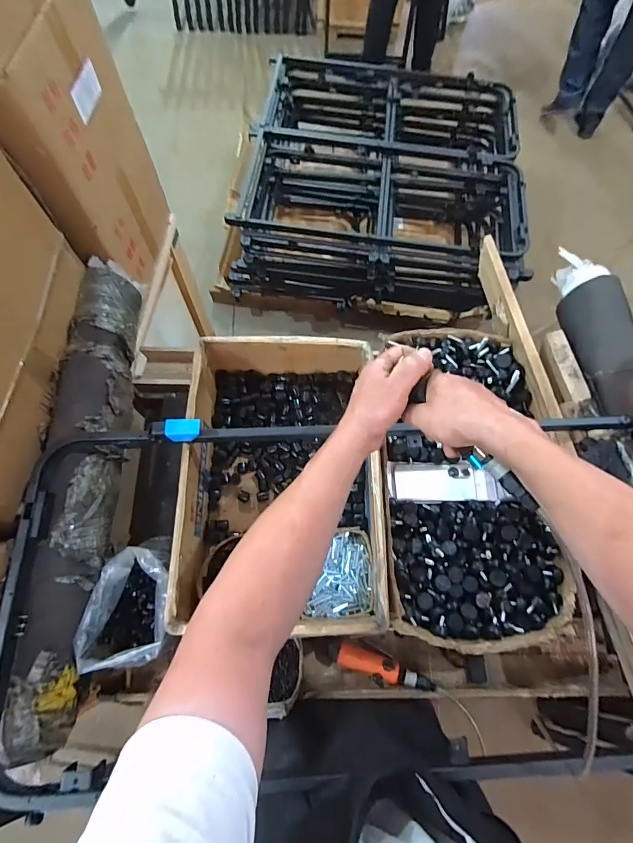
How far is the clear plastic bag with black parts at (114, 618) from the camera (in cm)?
66.6
